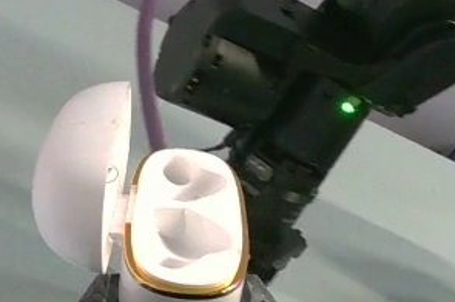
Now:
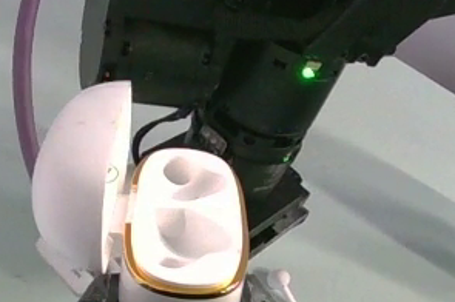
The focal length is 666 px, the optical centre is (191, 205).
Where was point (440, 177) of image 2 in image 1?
[414, 228]
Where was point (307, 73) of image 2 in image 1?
moved
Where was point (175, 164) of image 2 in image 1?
moved
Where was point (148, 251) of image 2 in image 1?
moved
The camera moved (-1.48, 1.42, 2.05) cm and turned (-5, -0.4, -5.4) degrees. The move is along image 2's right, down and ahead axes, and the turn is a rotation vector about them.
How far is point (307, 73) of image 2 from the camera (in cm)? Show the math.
Match in image 1: it moved, so can't triangulate
Depth by eye ≈ 29.3 cm
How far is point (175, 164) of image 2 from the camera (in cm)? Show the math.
Match in image 1: it moved, so can't triangulate
Depth by eye ≈ 13.1 cm
